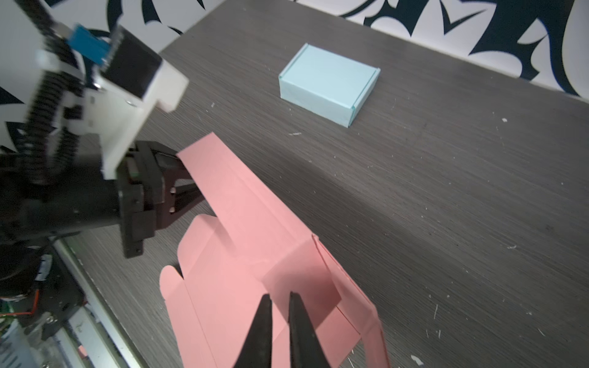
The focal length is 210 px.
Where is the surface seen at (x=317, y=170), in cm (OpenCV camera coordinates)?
(6.1, -2.4, 34.4)

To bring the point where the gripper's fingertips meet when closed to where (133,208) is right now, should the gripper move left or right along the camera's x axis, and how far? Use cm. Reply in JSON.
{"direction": "left", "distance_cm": 10.4}

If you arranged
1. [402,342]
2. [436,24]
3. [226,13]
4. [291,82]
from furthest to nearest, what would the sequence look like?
[226,13] → [436,24] → [291,82] → [402,342]

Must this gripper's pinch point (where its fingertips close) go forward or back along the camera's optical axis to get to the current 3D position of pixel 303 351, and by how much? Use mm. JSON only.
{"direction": "back", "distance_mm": 32}

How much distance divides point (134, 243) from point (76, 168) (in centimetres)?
6.5

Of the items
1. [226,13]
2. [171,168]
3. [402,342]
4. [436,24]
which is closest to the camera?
[171,168]

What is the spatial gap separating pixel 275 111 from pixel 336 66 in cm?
13.6

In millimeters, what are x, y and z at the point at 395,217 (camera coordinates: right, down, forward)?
(168, 44, 302)

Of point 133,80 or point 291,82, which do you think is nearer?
point 133,80

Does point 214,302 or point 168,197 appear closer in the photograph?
point 168,197

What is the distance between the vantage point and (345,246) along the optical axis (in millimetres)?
292

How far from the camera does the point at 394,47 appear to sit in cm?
44.9

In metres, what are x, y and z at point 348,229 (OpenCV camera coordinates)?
(0.098, 0.060, 0.300)

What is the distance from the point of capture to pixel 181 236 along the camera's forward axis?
1.053 feet

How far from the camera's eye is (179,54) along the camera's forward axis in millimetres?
509

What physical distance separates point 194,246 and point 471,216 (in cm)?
39.9

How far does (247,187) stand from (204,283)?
0.628ft

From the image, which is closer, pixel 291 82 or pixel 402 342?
pixel 402 342

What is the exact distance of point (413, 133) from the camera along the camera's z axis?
0.357 m

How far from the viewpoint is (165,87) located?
149mm

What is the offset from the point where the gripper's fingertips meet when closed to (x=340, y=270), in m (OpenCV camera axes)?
(0.033, -0.008, 0.017)

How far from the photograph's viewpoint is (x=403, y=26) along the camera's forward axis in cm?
47.4

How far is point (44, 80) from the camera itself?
0.112 metres

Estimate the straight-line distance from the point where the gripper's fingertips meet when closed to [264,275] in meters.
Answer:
0.019

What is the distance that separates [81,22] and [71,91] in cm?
51.9

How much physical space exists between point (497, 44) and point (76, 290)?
0.825 metres

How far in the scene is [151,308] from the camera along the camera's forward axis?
28.4 cm
